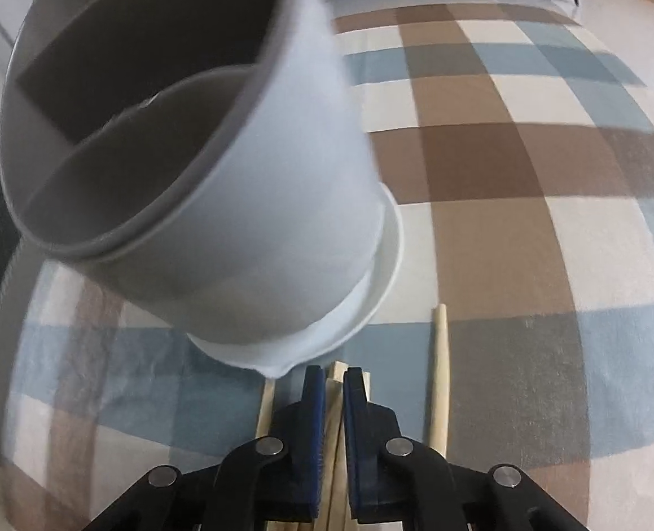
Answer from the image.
Input: What depth does the camera see the spot at (x=415, y=237) at?
Output: 16.5 centimeters.
Input: Give the pixel coordinates of a grey divided holder. (Use "N/A" if it's out of view.)
Output: (x=213, y=178)
Input: checked counter visible?
Output: Yes.
Input: Let me check the distance from the spot at (x=557, y=166) to the spot at (x=602, y=286).
Output: 7.7 centimeters.
